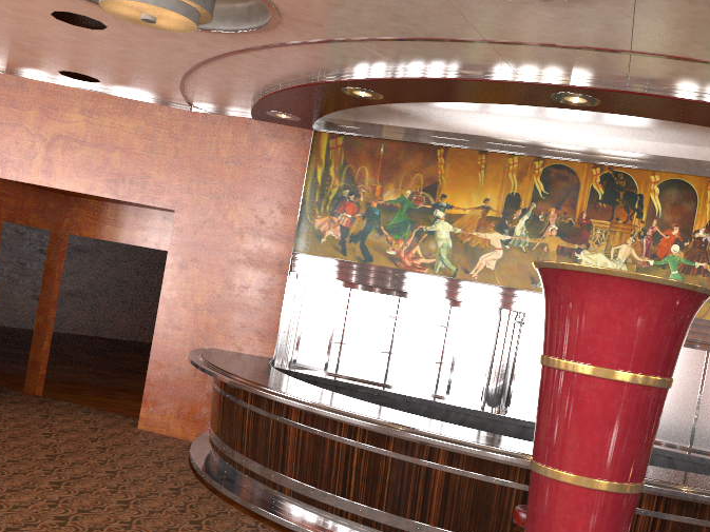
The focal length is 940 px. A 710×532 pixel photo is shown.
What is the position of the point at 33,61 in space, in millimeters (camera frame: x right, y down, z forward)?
(-3194, -2025, 9518)

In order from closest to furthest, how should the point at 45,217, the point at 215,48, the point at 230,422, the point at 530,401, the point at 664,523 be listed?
the point at 664,523
the point at 215,48
the point at 230,422
the point at 530,401
the point at 45,217

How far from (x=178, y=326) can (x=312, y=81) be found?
142 inches

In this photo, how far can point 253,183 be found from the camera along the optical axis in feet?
33.3

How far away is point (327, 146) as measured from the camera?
10.2 m

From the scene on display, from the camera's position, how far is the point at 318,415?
7071 millimetres

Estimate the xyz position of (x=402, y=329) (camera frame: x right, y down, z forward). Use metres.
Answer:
(0.50, 0.67, 9.89)

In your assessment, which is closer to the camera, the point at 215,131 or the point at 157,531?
the point at 157,531

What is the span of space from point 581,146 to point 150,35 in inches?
165

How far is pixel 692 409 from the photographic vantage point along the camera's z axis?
347 inches

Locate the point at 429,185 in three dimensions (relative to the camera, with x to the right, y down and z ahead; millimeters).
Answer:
(775, -824, 9715)

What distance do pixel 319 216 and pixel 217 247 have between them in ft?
3.77

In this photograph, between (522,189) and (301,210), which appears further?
(301,210)

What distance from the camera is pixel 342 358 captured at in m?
10.1

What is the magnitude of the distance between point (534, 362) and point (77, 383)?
22.8 feet

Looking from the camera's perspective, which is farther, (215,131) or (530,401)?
(215,131)

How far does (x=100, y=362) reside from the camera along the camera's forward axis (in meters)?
16.2

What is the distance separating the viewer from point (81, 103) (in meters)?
10.3

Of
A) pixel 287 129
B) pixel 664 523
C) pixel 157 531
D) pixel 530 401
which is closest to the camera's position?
pixel 664 523

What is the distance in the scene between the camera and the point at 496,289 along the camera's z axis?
30.6 feet

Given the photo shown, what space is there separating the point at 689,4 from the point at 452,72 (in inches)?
92.2

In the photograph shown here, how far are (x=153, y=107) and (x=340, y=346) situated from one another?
10.9 feet

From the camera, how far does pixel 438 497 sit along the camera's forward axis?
6.44 m
